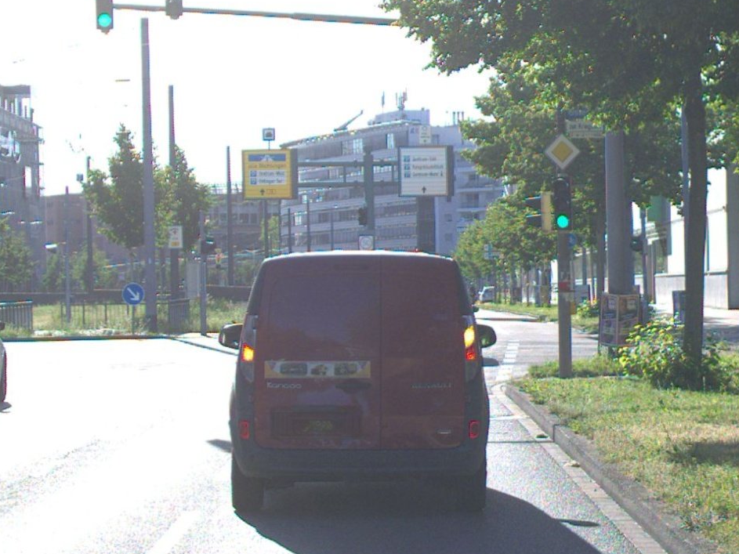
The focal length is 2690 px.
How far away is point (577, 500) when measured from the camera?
2059 centimetres

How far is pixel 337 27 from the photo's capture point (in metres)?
40.8

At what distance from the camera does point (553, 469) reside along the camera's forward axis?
2401 cm

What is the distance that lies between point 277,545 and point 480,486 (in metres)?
1.43

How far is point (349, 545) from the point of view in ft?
55.5

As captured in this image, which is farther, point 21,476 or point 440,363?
point 21,476

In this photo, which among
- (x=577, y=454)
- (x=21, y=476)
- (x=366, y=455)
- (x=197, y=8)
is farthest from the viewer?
(x=197, y=8)

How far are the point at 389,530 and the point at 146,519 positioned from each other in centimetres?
181

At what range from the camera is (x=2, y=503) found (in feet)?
65.6

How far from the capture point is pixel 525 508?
1977cm

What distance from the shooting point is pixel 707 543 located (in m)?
15.7

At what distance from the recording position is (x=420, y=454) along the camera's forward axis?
1733 centimetres

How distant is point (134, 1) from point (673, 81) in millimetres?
11096

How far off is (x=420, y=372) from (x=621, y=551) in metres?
1.79

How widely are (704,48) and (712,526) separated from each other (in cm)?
1595

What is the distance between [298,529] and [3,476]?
5424 millimetres

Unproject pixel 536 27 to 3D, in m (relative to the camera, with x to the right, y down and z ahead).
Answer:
(2.00, -2.95, 32.04)

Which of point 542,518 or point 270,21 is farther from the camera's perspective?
point 270,21

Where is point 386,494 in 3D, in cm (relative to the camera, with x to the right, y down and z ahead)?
(11, 140, 1747)

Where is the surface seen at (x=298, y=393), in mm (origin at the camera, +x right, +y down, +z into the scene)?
(-459, 748, 17355)

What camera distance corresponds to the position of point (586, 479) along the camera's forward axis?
901 inches

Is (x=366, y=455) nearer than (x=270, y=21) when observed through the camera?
Yes

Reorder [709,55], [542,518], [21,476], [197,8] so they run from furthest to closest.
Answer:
1. [197,8]
2. [709,55]
3. [21,476]
4. [542,518]
